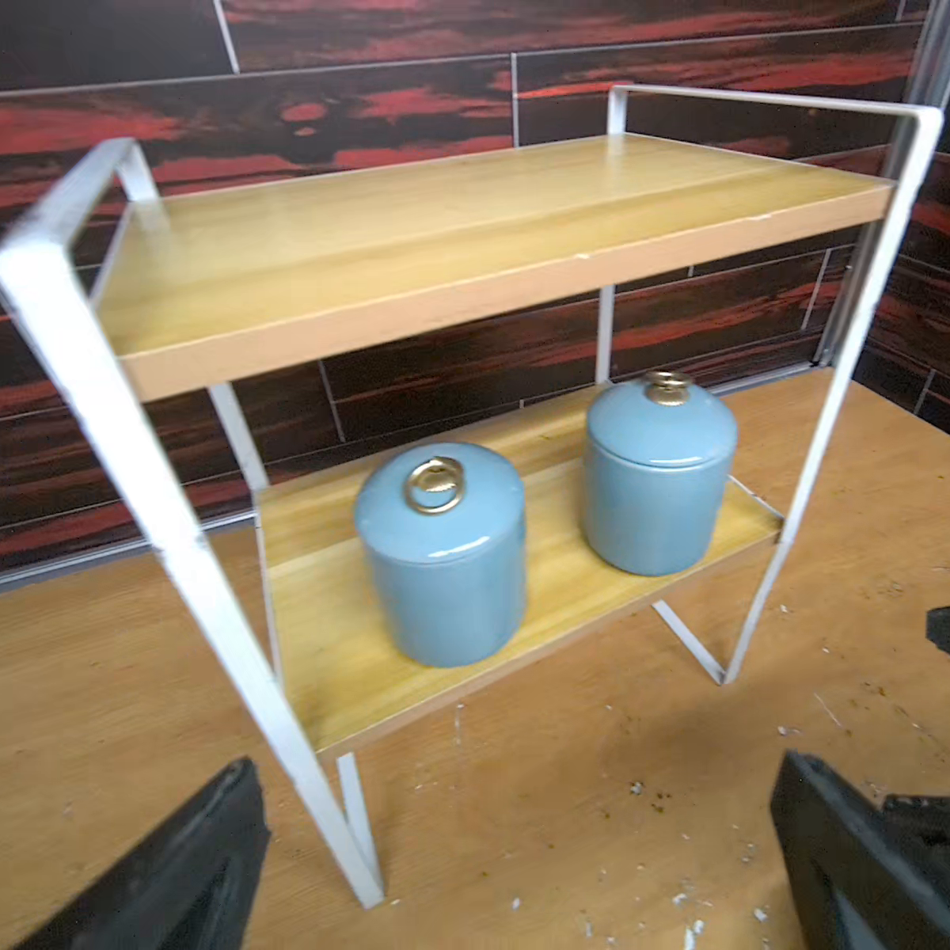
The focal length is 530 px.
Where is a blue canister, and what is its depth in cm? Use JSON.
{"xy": [660, 446], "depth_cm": 24.6}
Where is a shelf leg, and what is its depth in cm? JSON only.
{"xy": [686, 631], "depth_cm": 45.4}
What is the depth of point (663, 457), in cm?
24.4
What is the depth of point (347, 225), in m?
0.203
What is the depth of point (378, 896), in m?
0.319
